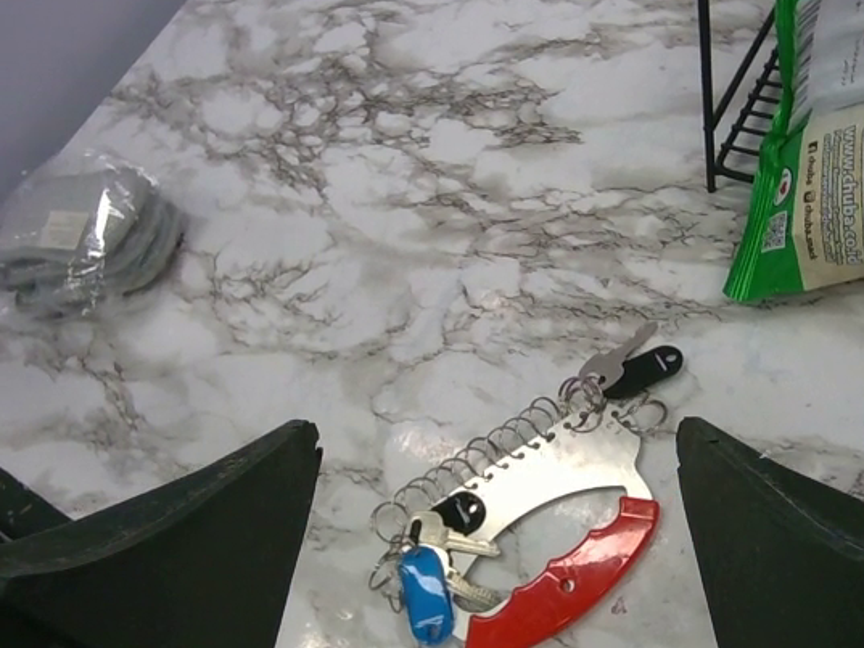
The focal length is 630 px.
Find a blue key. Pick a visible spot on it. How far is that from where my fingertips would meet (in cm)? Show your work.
Where the fingertips would meet: at (493, 436), depth ≈ 14.9 cm
Blue key: at (423, 578), depth ≈ 32.0 cm
Forward = object depth - fingertip depth = 32.0 - 14.9 = 17.1 cm
Right of the fingertips ≈ -4.2 cm
Down from the fingertips ≈ 9.5 cm
Straight-line distance = √(forward² + right² + down²) = √(17.1² + (-4.2)² + 9.5²) = 20.0 cm
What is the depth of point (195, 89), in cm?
62.1
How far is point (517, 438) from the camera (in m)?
0.35
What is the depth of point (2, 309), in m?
0.55
